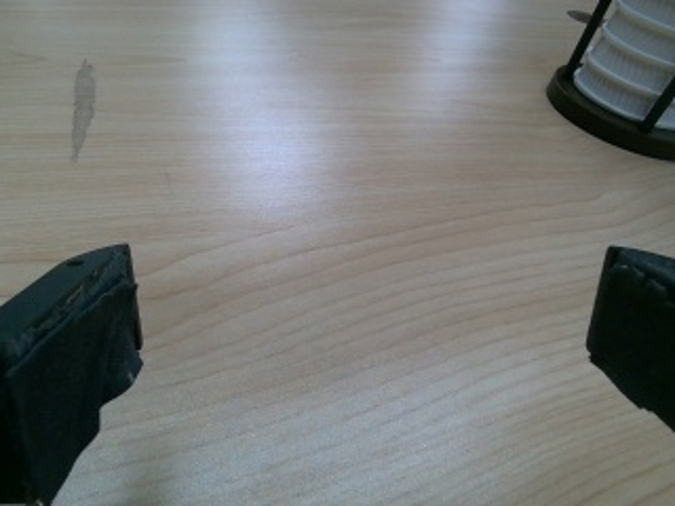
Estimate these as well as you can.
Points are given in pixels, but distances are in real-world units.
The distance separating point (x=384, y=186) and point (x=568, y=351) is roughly 98 millimetres.
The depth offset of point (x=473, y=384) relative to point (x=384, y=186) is -65 millimetres.
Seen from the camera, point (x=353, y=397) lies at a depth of 131 millimetres.
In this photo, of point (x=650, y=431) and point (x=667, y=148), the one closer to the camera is point (x=650, y=431).
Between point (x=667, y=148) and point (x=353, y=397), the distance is 255 millimetres.
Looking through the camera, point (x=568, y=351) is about 158 millimetres away.
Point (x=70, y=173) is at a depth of 174 millimetres.
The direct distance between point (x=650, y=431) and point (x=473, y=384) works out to 55 millimetres.
